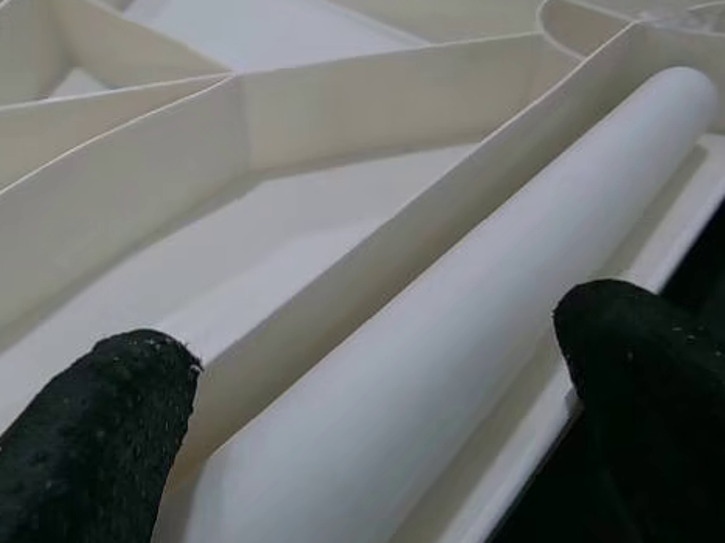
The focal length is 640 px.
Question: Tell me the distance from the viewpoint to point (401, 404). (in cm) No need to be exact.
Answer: around 10 centimetres

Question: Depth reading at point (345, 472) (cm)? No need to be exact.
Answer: around 9 centimetres

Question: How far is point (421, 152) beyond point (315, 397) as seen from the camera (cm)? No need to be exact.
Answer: around 10 centimetres

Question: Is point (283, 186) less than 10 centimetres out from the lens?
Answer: no

